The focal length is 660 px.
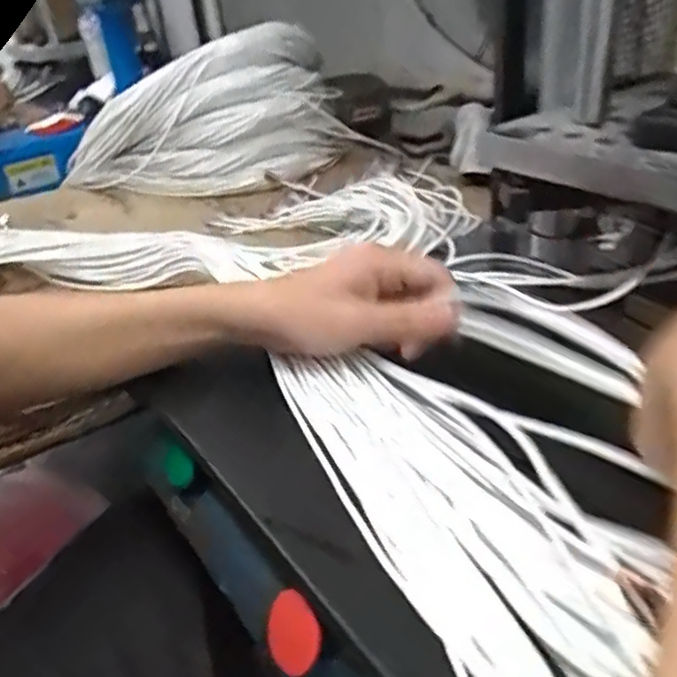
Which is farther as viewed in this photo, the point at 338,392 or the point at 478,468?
the point at 338,392

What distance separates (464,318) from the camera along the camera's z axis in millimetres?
389

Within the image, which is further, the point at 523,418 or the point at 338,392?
the point at 338,392

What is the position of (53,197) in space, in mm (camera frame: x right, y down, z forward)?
(-444, -220, 1037)

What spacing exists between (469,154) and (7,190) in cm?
81.9

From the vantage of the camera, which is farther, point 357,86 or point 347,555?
point 357,86

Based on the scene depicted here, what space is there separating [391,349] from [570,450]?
0.466 feet

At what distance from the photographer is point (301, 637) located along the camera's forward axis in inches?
12.89

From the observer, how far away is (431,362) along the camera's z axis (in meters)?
0.391

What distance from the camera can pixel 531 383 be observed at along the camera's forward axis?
333 mm

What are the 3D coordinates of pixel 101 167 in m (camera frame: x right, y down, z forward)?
(-0.363, -0.261, 1.018)

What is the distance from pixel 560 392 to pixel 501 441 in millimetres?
37

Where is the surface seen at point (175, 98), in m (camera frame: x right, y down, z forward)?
(-0.216, -0.318, 0.883)

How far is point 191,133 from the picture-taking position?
0.889 meters

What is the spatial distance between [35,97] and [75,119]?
33.8 cm

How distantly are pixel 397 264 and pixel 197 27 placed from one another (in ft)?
5.747

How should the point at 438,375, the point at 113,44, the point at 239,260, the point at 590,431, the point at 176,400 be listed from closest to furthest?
the point at 590,431 < the point at 438,375 < the point at 176,400 < the point at 239,260 < the point at 113,44

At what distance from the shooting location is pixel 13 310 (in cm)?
45.1

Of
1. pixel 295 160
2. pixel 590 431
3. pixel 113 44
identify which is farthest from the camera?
pixel 113 44

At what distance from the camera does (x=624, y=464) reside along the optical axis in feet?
0.877

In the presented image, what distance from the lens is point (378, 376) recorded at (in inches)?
16.06

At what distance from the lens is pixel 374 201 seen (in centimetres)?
65.2

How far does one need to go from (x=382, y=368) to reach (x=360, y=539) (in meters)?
0.127
